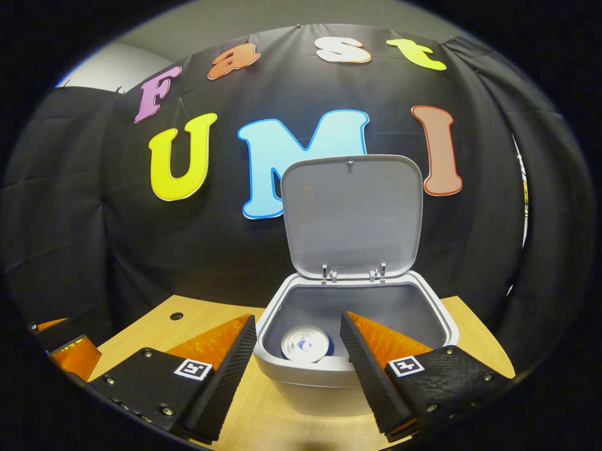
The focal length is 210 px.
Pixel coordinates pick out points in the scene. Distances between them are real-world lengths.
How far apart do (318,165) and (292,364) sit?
0.800 ft

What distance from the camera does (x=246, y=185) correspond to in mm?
499

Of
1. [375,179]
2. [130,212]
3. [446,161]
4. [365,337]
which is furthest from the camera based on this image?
[130,212]

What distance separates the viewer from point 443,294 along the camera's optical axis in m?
0.52

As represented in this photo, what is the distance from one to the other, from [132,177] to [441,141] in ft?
3.50

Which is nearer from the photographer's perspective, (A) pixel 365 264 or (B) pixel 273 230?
(A) pixel 365 264

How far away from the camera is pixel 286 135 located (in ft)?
1.48

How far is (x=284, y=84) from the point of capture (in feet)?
1.45

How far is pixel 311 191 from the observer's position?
0.25 m

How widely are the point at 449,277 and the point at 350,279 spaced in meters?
0.47

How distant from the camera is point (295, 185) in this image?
25.3 cm

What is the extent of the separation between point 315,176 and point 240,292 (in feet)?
1.74

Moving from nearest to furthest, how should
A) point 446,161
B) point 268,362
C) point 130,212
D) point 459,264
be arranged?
point 268,362
point 446,161
point 459,264
point 130,212

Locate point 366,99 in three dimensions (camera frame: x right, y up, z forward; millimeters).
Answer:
(176, 384, 413)

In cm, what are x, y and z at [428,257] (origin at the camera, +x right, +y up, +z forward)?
(37.5, -10.2, 49.5)

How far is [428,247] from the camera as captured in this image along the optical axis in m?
0.49

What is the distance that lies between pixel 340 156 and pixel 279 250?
35.9cm

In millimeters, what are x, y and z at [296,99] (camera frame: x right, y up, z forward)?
(-10, 387, 443)

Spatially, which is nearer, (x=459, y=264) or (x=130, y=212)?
(x=459, y=264)

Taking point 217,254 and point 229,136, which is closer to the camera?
point 229,136

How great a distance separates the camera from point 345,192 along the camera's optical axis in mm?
246

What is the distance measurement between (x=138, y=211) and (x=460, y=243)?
44.82 inches

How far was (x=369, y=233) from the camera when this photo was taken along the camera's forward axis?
10.28 inches
